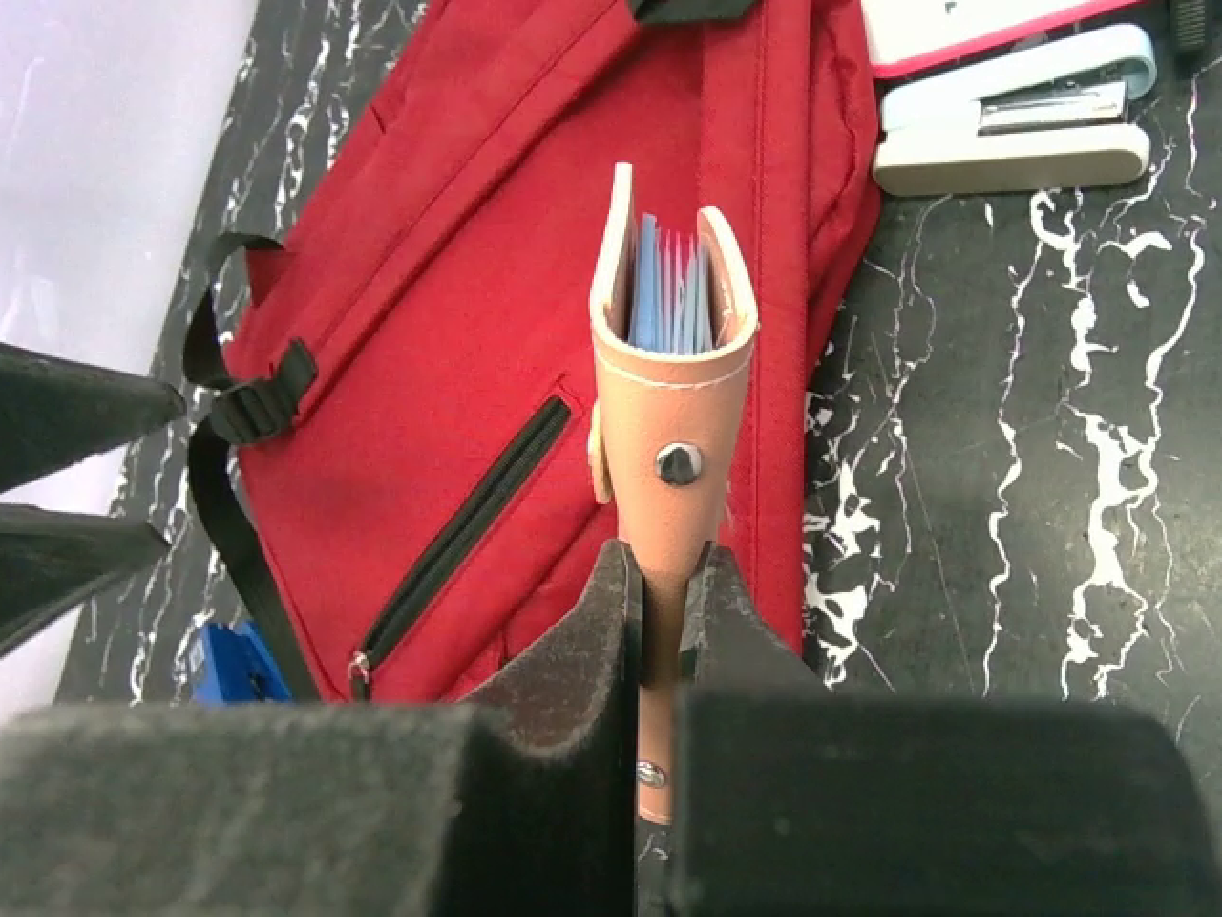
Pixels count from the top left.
Q: the white stapler near (1005, 125) how wide
A: Roughly 0.052 m.
Q: Longest side of the white stapler near (1005, 125) — how long?
A: close to 0.093 m
Q: between the black zip and the tan wallet which is further from camera
A: The farther one is the black zip.
